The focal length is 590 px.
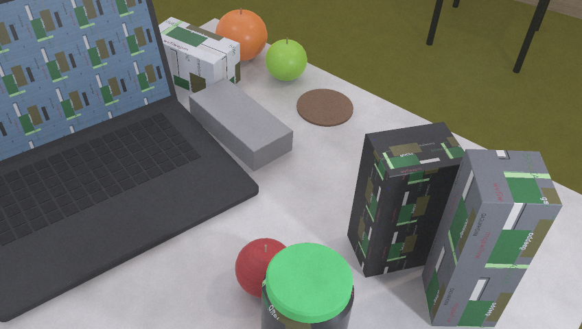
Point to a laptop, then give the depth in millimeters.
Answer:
(95, 147), 799 millimeters

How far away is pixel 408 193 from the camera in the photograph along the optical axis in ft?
1.938

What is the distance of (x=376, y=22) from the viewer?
2.671 meters

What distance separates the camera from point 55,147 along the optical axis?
2.610 feet

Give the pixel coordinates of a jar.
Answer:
(307, 289)

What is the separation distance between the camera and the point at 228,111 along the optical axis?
32.54 inches

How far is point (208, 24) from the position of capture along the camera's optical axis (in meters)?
1.054

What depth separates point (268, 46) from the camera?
3.325 ft

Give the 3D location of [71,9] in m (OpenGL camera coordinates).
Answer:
(-0.279, 0.197, -0.749)

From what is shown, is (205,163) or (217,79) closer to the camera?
(205,163)

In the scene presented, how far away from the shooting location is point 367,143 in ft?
1.990

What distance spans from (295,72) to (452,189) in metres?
0.403

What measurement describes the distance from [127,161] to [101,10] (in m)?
0.200

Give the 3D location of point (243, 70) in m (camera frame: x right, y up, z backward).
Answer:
(-0.077, 0.153, -0.959)

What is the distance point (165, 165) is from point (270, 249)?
22.5 centimetres

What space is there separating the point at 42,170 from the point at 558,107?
2.058 m

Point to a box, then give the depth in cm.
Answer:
(488, 236), 53.1 cm

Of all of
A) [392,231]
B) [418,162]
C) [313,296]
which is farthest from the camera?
[392,231]

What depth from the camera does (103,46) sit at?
0.788m

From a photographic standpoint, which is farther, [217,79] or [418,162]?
[217,79]
